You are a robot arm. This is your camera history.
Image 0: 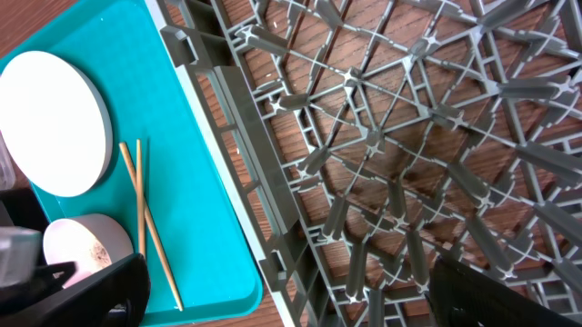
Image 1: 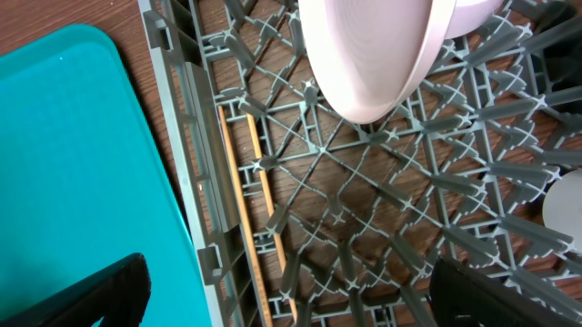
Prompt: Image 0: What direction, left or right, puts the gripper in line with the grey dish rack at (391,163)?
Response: right

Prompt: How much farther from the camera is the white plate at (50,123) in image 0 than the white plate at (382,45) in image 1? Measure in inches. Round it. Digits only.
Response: 8

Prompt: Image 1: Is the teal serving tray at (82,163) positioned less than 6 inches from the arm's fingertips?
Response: No

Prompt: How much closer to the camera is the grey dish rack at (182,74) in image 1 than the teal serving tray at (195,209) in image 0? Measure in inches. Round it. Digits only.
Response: 4

